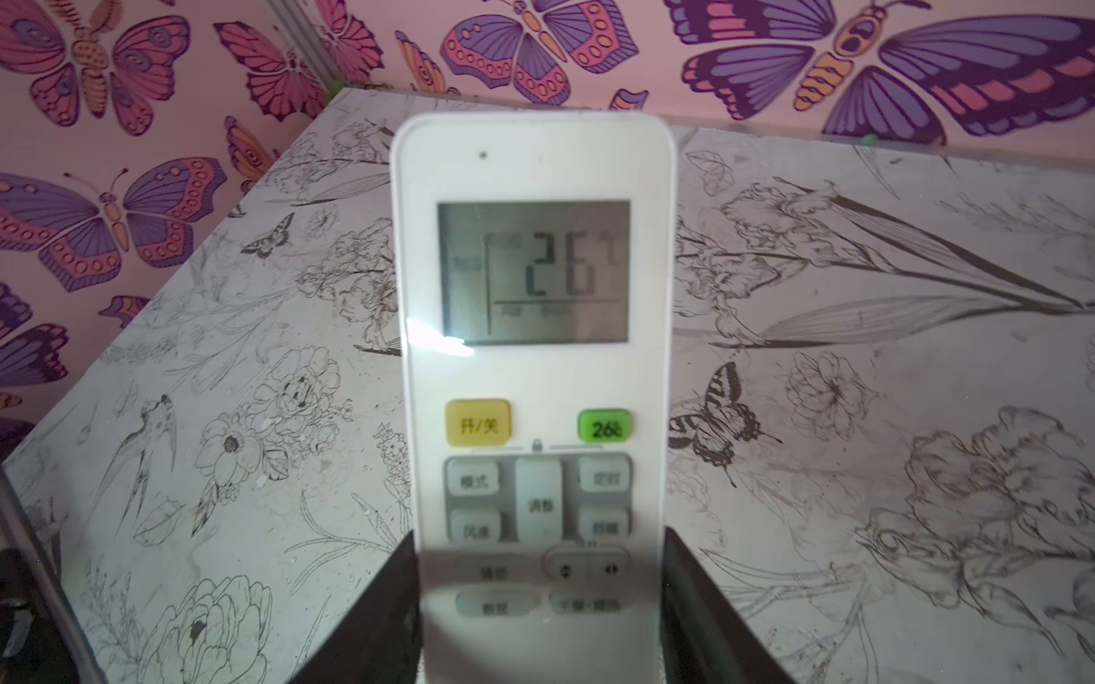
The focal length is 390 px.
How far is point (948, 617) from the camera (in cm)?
21.9
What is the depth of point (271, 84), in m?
0.671
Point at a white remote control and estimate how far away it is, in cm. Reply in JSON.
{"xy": [534, 203], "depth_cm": 7.2}
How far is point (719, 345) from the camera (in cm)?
32.0
